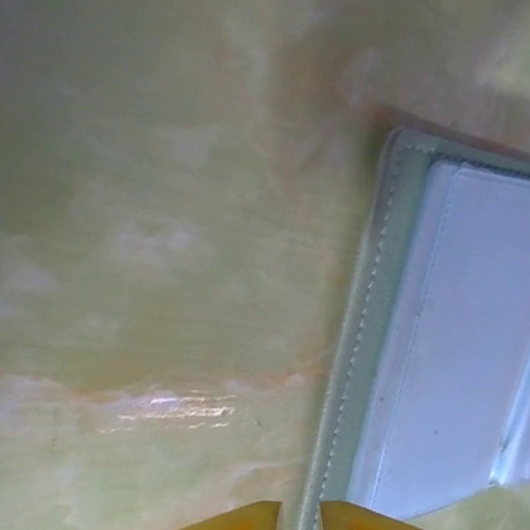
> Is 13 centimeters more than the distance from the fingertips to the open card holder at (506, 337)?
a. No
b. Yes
b
